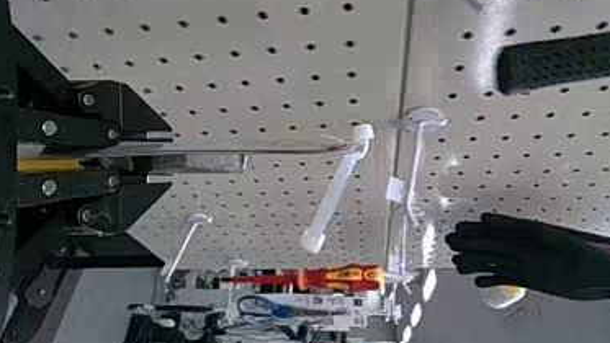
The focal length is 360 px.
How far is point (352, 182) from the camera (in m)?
0.407
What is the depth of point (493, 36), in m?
0.248
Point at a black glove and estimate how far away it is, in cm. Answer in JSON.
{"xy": [540, 257], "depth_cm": 37.3}
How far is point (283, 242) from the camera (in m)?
0.553
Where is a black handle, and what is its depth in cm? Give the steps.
Location: (581, 59)
Edges: (575, 37), (582, 79)
Apparent size = √((582 − 575)² + (79 − 37)²) = 43 px
Actual size ≈ 2.0 cm
Distance from the camera = focal length × actual size / apparent size = 360 × 2.0 / 43 = 16.7 cm
